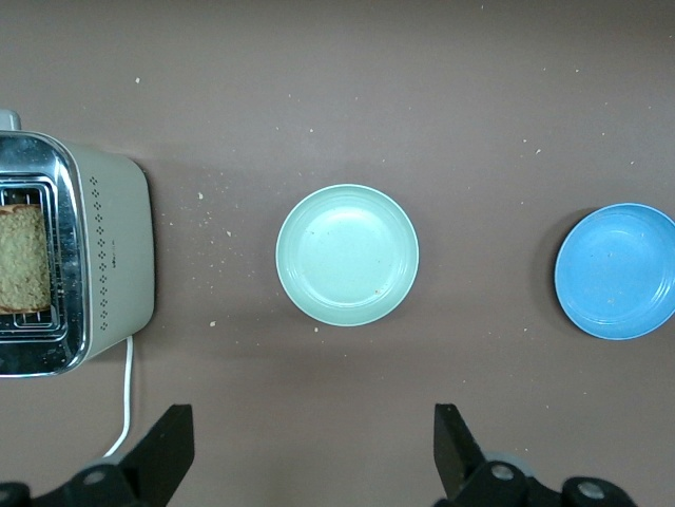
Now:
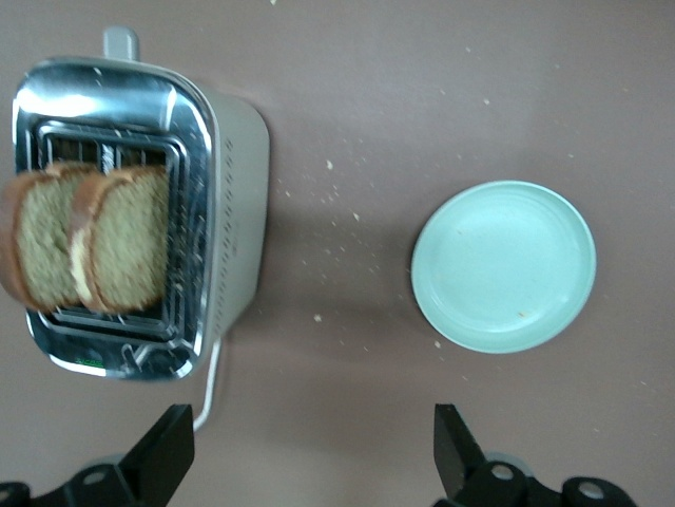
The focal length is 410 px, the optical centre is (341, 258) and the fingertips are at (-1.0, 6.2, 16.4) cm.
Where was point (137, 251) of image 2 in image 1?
[23, 266]
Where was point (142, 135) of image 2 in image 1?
[20, 179]
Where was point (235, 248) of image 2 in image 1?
[115, 262]
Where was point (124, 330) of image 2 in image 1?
[20, 332]
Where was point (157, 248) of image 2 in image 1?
[44, 265]
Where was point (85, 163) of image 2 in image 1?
out of view
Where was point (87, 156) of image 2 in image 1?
out of view
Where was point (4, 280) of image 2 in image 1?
out of view
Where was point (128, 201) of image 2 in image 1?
[11, 227]
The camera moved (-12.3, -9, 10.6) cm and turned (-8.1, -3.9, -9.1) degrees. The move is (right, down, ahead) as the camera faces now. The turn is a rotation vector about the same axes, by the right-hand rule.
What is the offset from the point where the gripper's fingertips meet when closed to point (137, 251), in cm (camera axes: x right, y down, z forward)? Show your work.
Same point in image 1: (23, 266)
Lens distortion: small
Without the rotation = (23, 266) rotated by (8.1, 3.9, 9.1) degrees = (68, 162)
Shift in y = 162 − 251 = -89 px
Pixels from centre = 162 − 258 = -96 px
Depth = (focal length × move down − pixels from centre × move ahead) / shift = (410 × (-9) − (-96) × 10.6) / (-89) = (-3690 − (-1017.6)) / (-89) = -2672.4 / (-89) = 30.0 cm
Right of the camera ≈ -15.1 cm
Down from the camera ≈ -0.5 cm
From the fingertips = (right, down, depth) − fingertips = (-15.1, -0.5, 30.0) − (-1.0, 6.2, 16.4) = (-14.1, -6.7, 13.6) cm
Between the fingers? no
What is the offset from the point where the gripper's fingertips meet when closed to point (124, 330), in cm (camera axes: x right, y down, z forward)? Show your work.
Same point in image 1: (20, 332)
Lens distortion: small
Without the rotation = (20, 332) rotated by (8.1, 3.9, 9.1) degrees = (62, 225)
Shift in y = 225 − 330 = -105 px
Pixels from centre = 225 − 258 = -33 px
Depth = (focal length × move down − pixels from centre × move ahead) / shift = (410 × (-9) − (-33) × 10.6) / (-105) = (-3690 − (-349.8)) / (-105) = -3340.2 / (-105) = 31.8 cm
Right of the camera = (x − centre x) × depth / focal length = (124 − 341) × 31.8 / 410 = -16.8 cm
Down from the camera = (y − centre y) × depth / focal length = (330 − 258) × 31.8 / 410 = 5.6 cm
From the fingertips = (right, down, depth) − fingertips = (-16.8, 5.6, 31.8) − (-1.0, 6.2, 16.4) = (-15.8, -0.6, 15.4) cm
Between the fingers? no
